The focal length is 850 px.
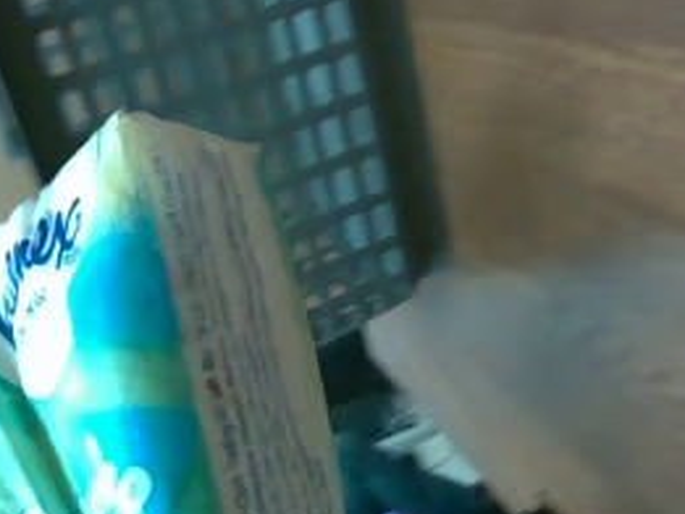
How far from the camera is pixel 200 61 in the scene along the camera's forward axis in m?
0.539

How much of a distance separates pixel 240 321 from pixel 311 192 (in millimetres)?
510

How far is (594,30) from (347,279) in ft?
0.920

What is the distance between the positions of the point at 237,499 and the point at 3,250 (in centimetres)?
4.5

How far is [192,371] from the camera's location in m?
0.082

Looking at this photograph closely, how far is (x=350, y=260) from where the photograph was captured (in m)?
0.630

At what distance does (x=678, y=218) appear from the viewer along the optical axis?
0.390 m

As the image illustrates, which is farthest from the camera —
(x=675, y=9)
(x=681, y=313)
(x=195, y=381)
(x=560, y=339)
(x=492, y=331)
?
(x=492, y=331)

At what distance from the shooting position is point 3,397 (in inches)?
4.04

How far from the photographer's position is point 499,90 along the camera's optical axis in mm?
507

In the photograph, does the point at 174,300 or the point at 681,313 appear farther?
the point at 681,313

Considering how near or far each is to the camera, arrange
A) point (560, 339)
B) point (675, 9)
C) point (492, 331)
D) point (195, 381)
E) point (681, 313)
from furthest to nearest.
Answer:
point (492, 331) > point (560, 339) > point (681, 313) > point (675, 9) > point (195, 381)

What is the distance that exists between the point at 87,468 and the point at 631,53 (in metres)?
0.352

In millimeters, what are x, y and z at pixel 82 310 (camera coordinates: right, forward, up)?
(-27, 85, -6)

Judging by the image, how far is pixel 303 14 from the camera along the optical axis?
561 millimetres

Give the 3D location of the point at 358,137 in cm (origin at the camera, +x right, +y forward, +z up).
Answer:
(0.9, 60.6, 8.2)

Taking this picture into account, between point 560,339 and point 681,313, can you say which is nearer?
point 681,313

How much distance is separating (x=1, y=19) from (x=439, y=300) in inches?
15.74

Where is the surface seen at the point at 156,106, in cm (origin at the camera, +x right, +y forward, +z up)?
(-11.8, 53.4, 9.4)

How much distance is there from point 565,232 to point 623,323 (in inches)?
2.36

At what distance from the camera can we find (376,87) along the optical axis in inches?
23.77

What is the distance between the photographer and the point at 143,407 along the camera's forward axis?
0.079 m
